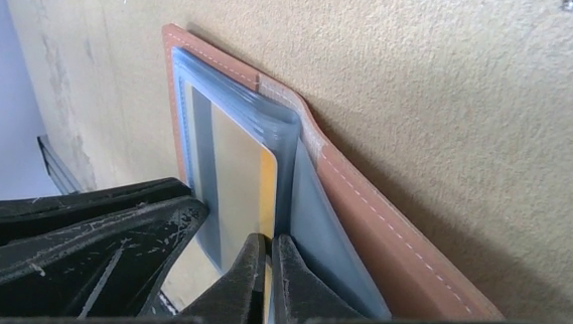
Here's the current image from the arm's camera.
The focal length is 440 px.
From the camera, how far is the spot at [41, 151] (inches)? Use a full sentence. The distance between the lens and the spot at [41, 151] is 26.2 inches.
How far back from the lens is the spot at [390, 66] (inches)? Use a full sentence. The distance between the lens and the spot at [390, 66] is 4.0 inches.
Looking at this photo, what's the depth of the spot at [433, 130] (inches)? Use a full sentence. The camera sees the spot at [433, 130] at a depth of 3.8 inches.
